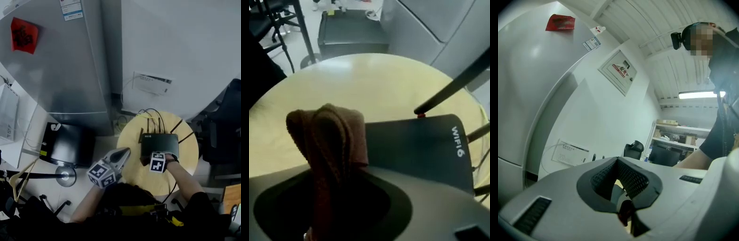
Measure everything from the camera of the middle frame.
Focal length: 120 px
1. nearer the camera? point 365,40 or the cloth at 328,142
The cloth at 328,142 is closer to the camera.
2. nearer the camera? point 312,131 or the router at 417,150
Point 312,131 is closer to the camera.
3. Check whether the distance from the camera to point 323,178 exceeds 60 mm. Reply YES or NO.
YES
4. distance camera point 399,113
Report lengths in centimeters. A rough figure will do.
The camera is 21 cm from point 399,113.
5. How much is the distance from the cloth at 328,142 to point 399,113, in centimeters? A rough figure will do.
15 cm
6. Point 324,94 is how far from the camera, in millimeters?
That's 189 mm.
